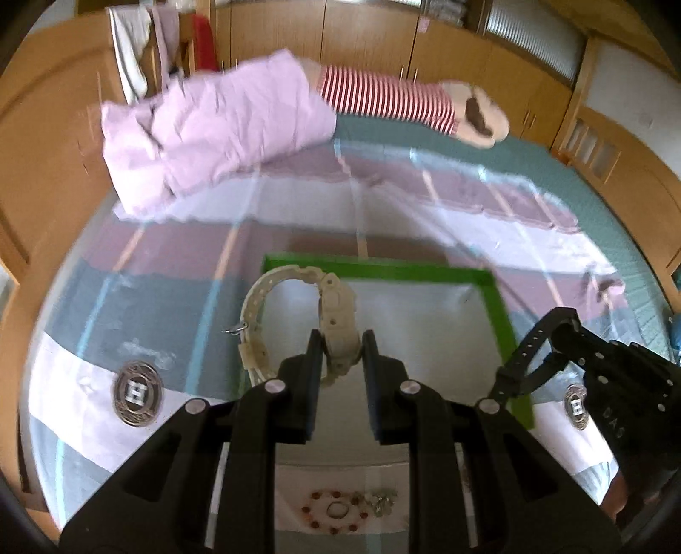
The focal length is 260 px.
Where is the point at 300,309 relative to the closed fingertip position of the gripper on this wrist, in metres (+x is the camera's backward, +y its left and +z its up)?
(-0.182, 0.049, -0.011)

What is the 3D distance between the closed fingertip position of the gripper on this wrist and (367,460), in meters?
0.174

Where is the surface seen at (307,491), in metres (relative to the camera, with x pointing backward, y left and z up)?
(-0.183, 0.032, -0.210)

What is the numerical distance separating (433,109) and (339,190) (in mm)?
636

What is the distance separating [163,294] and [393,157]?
567mm

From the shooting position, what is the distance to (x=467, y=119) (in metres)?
0.764

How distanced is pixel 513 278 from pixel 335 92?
783mm

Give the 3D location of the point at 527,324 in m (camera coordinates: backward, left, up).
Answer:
(-0.325, -0.289, -0.083)

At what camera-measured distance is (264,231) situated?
15.44 inches

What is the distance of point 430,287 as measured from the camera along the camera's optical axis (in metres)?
0.311

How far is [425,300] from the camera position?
32.8cm

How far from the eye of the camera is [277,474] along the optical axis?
0.191 metres

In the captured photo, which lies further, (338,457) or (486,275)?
(486,275)

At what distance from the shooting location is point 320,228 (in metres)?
0.407

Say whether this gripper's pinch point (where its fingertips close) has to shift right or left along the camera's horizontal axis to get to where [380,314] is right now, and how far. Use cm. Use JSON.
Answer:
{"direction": "right", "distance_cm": 4.9}

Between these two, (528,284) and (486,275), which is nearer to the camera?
(486,275)

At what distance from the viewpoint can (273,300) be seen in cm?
31.2

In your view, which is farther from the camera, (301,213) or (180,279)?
(301,213)

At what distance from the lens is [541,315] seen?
338 mm

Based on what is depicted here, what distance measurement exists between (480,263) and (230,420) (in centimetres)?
42.7

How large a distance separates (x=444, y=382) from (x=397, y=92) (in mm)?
925

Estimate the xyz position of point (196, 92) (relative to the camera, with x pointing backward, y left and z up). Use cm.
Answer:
(-39.9, 30.9, 38.2)

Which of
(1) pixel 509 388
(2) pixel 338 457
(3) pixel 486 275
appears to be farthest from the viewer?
(3) pixel 486 275

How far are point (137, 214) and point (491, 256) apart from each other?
0.663 meters

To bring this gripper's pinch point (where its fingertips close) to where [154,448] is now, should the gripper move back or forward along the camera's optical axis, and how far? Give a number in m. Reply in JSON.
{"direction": "back", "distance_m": 0.087}

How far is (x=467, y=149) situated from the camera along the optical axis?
74.1 cm

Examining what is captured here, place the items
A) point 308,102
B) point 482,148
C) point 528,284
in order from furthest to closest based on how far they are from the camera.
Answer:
1. point 482,148
2. point 308,102
3. point 528,284
